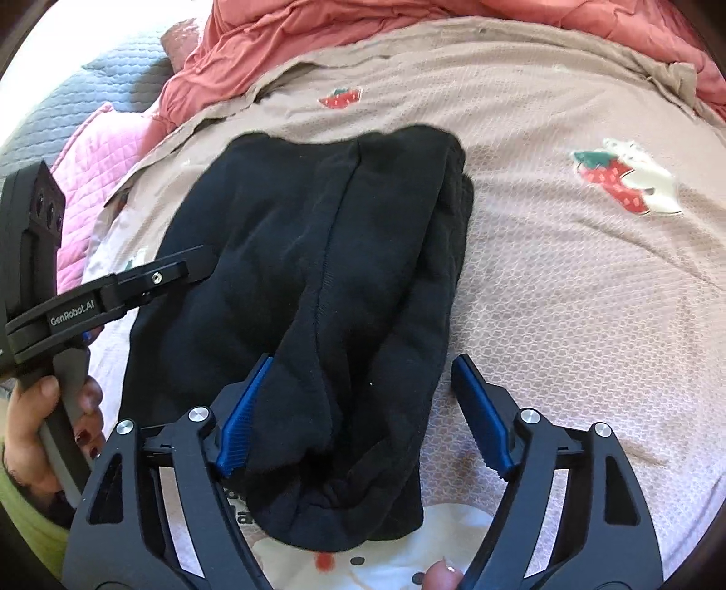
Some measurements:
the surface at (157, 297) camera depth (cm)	12
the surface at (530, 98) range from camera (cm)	18
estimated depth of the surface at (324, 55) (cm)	32
